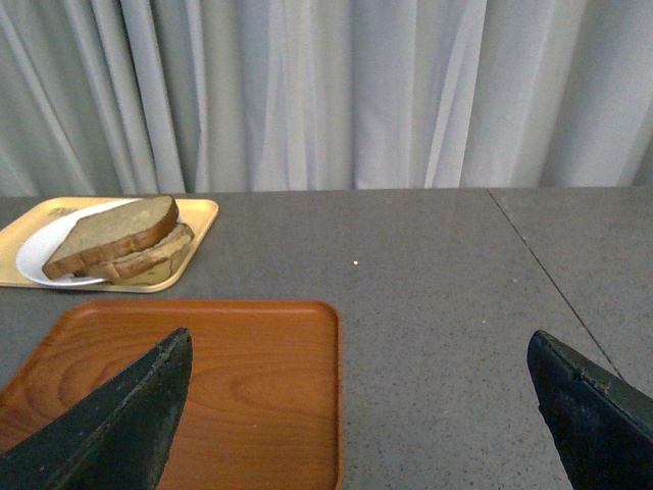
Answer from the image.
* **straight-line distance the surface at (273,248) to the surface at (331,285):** 0.116 metres.
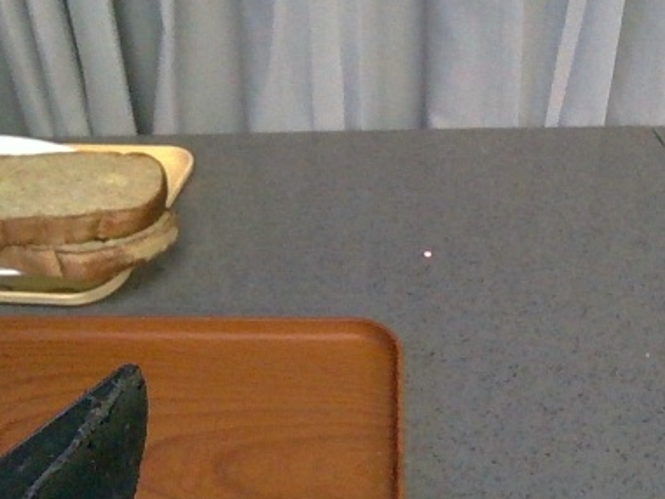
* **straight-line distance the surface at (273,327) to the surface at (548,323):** 0.184 metres.
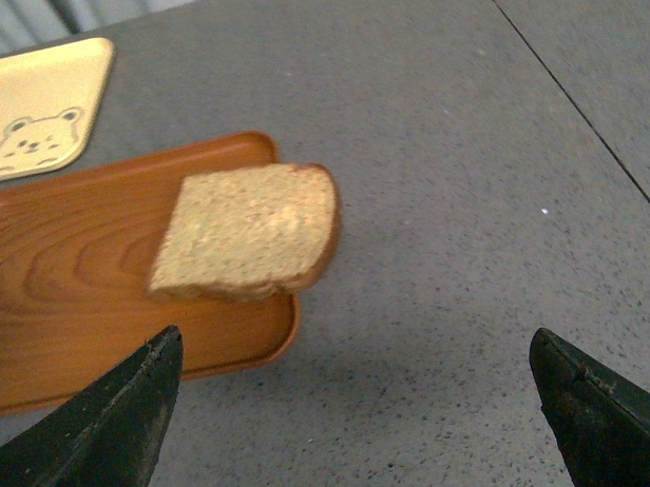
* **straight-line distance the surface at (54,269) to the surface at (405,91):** 0.355 metres.
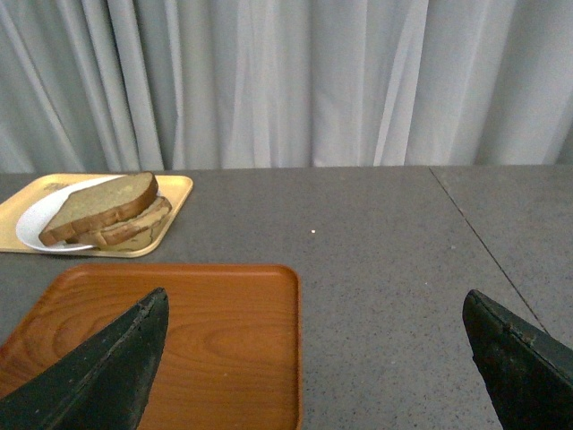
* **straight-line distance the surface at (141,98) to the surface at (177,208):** 0.219 metres.
